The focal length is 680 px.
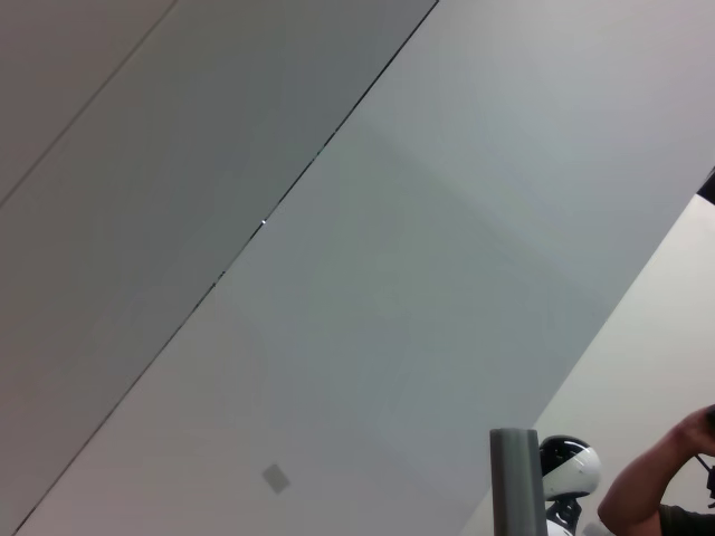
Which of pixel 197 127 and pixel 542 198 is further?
pixel 542 198

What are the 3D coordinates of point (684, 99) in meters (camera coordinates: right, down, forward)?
(0.411, -0.210, 0.845)

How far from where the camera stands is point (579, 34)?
857mm

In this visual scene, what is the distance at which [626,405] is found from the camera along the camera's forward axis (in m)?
2.482

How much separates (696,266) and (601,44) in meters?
2.024

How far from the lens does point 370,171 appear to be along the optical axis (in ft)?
2.710

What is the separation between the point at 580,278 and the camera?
0.808 metres

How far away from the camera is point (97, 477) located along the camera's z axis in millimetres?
761

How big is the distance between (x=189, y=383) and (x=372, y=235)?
0.274 meters

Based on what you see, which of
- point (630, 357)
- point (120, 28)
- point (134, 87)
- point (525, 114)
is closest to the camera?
point (120, 28)

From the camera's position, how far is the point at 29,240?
1.482 ft

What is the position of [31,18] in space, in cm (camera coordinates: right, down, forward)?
(-15.7, -12.5, 33.9)

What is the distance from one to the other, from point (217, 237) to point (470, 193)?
1.013 ft

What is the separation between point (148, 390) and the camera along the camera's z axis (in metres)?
0.777

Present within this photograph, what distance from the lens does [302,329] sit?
0.792 m

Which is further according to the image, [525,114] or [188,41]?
[525,114]

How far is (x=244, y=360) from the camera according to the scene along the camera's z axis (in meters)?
0.785

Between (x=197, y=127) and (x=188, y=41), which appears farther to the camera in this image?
(x=197, y=127)

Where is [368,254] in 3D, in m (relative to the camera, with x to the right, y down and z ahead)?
(0.022, -0.020, 0.809)

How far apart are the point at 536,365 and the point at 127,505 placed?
48.5cm

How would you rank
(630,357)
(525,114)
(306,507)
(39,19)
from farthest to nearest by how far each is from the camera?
(630,357) → (525,114) → (306,507) → (39,19)

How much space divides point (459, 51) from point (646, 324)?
2.002 metres

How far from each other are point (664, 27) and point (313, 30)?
1.626 ft
